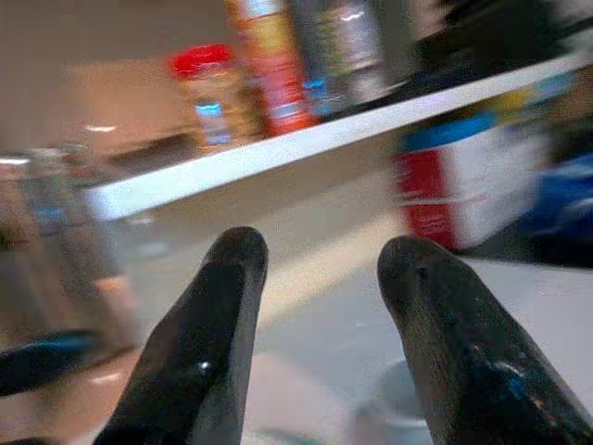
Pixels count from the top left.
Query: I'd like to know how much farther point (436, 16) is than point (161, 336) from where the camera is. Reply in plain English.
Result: That's about 0.81 m.
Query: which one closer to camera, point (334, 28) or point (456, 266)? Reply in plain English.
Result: Point (456, 266) is in front.
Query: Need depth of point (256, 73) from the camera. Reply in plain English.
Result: Somewhere near 0.48 m.
